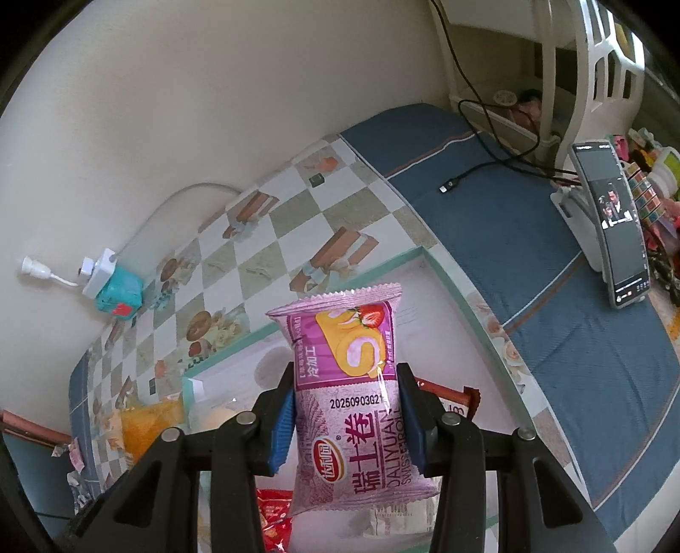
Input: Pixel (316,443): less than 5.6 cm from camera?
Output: Nope.
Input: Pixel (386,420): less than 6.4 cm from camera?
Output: Nope.
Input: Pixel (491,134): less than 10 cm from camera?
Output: Nope.
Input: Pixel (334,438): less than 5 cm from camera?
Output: Nope.
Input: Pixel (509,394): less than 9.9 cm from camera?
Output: Nope.
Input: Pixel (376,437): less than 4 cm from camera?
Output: Nope.
